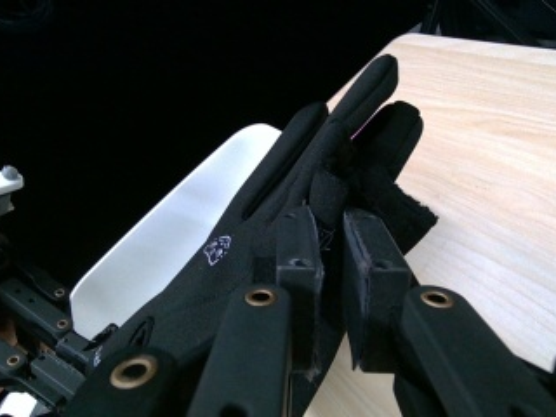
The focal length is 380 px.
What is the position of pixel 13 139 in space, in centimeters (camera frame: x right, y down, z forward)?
(-56.7, -14.7, 82.0)

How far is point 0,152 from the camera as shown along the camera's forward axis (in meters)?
0.817

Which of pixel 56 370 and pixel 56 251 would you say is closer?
pixel 56 370

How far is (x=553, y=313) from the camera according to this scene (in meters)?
0.249

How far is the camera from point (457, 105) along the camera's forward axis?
40.4cm

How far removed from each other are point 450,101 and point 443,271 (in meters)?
0.210

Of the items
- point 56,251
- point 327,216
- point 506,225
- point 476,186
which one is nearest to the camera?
point 327,216

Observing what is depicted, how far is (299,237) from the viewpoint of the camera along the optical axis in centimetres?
9.0

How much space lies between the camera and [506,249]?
0.289 metres

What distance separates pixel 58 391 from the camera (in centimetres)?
17.5

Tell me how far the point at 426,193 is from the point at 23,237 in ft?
3.026

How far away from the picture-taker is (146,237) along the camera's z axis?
40.2cm

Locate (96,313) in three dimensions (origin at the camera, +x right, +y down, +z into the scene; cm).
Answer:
(-18.6, 10.8, 39.2)

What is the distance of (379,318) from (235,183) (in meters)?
0.359

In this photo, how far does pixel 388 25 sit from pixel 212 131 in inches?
26.77

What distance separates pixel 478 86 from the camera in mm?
405

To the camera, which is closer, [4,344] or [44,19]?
[4,344]

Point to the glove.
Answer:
(337,185)
